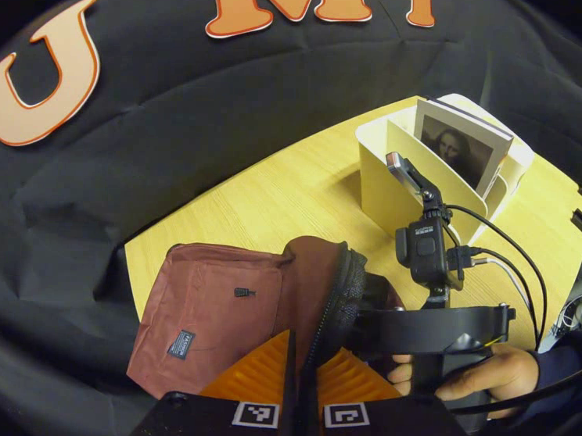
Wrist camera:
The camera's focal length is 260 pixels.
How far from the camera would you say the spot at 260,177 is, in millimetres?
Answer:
636 millimetres.
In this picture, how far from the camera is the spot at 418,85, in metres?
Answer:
0.682 metres.
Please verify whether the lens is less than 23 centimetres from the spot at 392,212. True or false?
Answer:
False.
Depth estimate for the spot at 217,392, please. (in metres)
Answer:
0.070 metres.
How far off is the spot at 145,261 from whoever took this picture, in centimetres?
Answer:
54.5 centimetres.
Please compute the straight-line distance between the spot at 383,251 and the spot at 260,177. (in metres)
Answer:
0.371 metres.
